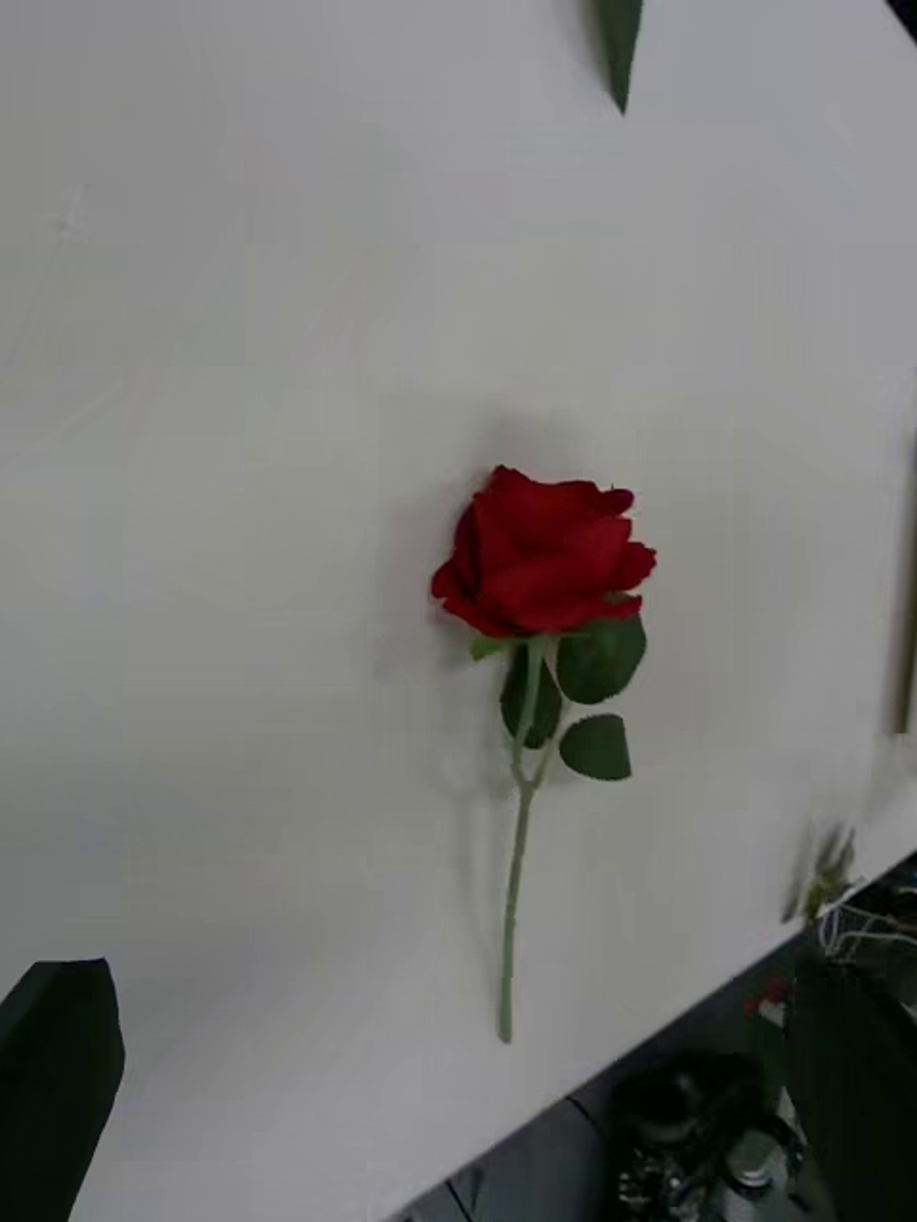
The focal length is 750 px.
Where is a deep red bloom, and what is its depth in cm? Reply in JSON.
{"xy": [516, 554], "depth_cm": 29.3}
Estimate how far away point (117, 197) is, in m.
0.22
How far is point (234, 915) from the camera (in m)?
0.29
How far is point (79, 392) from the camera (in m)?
0.22
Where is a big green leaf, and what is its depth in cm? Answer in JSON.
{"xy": [600, 749], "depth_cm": 35.9}
